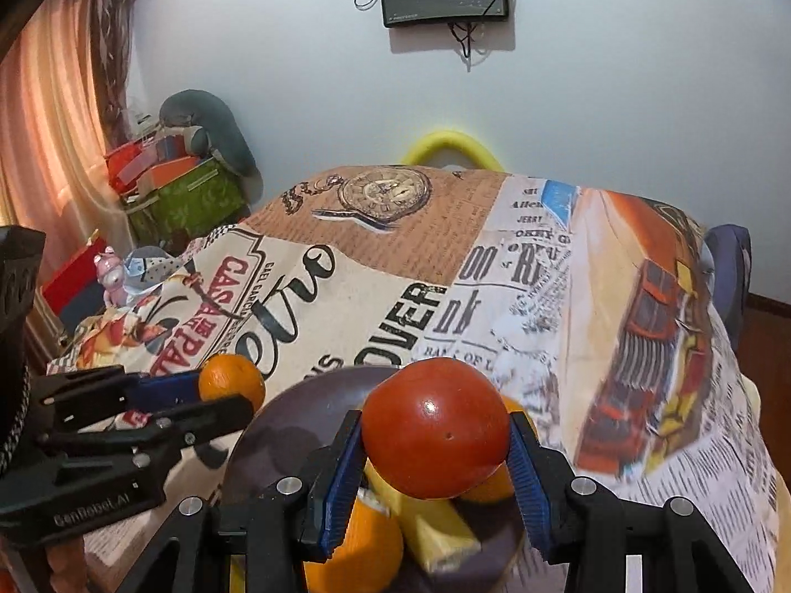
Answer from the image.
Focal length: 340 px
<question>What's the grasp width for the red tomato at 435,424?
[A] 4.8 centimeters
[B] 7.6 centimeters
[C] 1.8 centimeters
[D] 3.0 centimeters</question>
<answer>A</answer>
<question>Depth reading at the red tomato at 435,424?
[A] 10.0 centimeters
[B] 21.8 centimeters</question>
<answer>A</answer>
